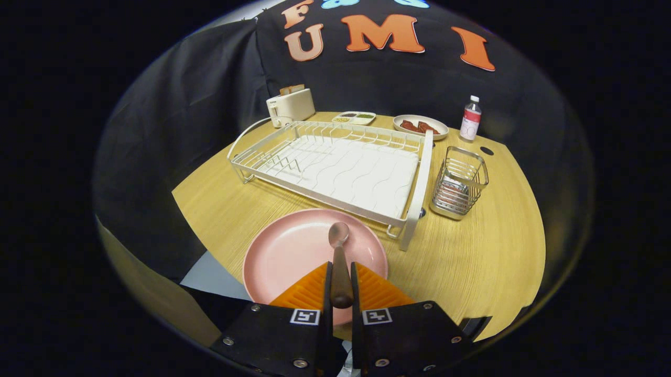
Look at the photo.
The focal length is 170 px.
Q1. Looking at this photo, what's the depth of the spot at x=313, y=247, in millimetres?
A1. ~235 mm.

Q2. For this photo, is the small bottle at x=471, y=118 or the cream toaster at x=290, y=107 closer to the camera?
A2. The small bottle.

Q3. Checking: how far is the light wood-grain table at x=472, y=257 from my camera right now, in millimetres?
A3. ~180 mm.

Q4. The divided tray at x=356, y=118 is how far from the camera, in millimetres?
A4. ~596 mm.

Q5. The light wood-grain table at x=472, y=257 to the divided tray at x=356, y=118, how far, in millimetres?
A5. ~624 mm.

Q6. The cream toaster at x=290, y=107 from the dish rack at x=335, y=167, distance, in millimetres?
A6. ~411 mm.

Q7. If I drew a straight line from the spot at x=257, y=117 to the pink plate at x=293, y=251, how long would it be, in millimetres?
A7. ~1090 mm.

